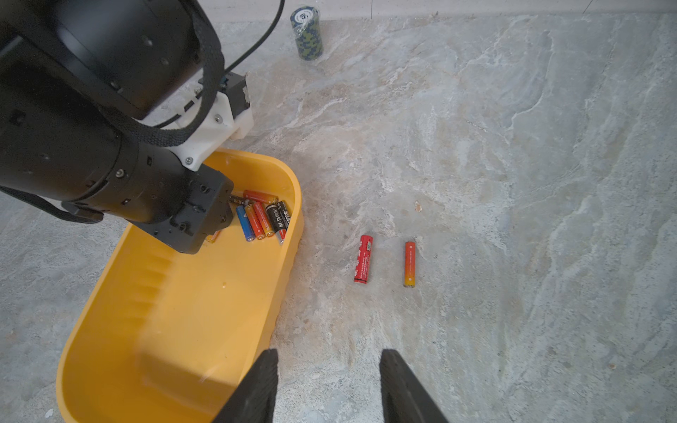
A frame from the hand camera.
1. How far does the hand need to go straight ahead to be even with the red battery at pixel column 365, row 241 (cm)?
Along the gripper's pointing direction, the red battery at pixel column 365, row 241 lies ahead of the fingertips by 15.8 cm.
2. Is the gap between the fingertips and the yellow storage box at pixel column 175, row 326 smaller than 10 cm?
no
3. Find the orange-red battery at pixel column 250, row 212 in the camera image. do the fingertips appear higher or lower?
In the camera image, the fingertips appear lower than the orange-red battery at pixel column 250, row 212.
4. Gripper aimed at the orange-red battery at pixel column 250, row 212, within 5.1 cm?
no
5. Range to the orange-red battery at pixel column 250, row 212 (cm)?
From where the picture was taken, the orange-red battery at pixel column 250, row 212 is about 28.7 cm away.
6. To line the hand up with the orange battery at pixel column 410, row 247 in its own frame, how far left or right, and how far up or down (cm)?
To center the orange battery at pixel column 410, row 247 on the tool axis, the gripper moves 8.5 cm to the right and 4.4 cm down.
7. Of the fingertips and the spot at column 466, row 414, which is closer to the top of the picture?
The fingertips are closer to the top edge than the spot at column 466, row 414.
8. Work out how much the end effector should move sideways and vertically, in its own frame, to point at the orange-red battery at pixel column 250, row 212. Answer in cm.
To line the gripper up with the orange-red battery at pixel column 250, row 212 in its own frame, it should move 9.6 cm to the left and 2.8 cm down.
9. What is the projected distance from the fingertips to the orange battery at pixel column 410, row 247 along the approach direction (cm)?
In the gripper's forward direction, the gap from the tips to the orange battery at pixel column 410, row 247 measures 15.1 cm.
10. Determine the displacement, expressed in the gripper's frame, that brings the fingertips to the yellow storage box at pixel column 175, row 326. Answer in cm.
Measured from the fingertips in the end effector's frame, the yellow storage box at pixel column 175, row 326 lies 17.1 cm to the left, 12.5 cm down and 12.5 cm forward.
